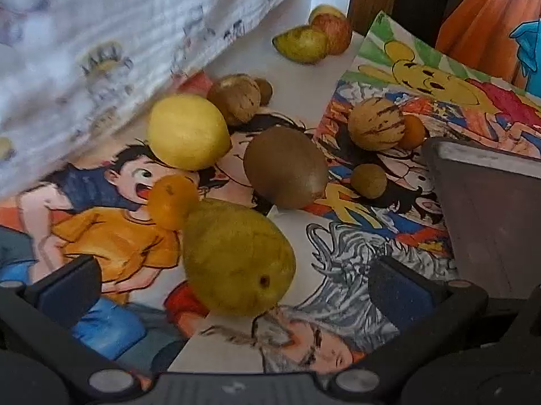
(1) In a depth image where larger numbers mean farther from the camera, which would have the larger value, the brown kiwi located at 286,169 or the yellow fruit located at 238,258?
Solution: The brown kiwi.
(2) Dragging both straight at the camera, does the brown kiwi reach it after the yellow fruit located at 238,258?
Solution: Yes.
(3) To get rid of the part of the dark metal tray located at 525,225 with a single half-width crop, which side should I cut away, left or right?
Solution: Right.
